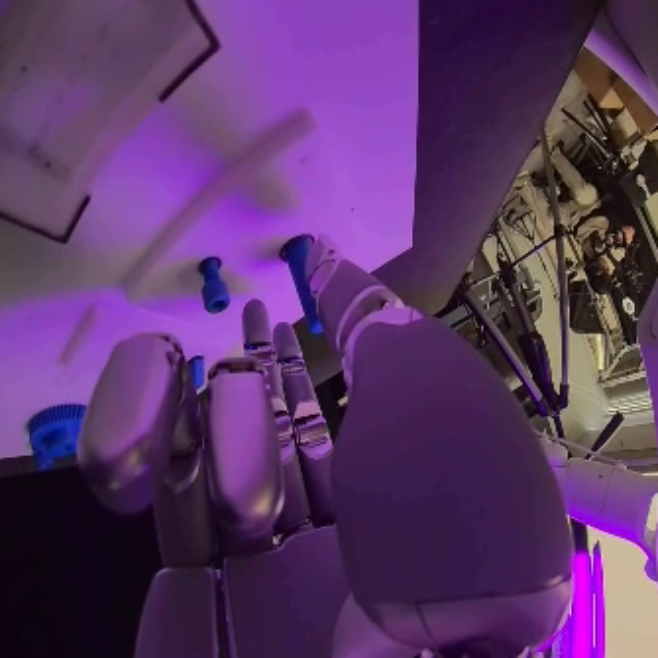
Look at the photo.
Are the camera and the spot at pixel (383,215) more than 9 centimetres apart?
Yes

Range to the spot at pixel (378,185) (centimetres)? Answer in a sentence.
Looking through the camera, the spot at pixel (378,185) is about 15.2 centimetres away.

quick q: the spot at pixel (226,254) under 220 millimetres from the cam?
Yes

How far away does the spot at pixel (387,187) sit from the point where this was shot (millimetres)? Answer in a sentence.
Relative to the camera, the spot at pixel (387,187) sits at a depth of 157 millimetres.

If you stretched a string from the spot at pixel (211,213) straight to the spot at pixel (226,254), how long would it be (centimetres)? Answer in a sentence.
In the real scene, the spot at pixel (211,213) and the spot at pixel (226,254) are separated by 2.7 centimetres, point to point.

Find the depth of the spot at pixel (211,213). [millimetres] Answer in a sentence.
The spot at pixel (211,213) has a depth from the camera of 107 millimetres.

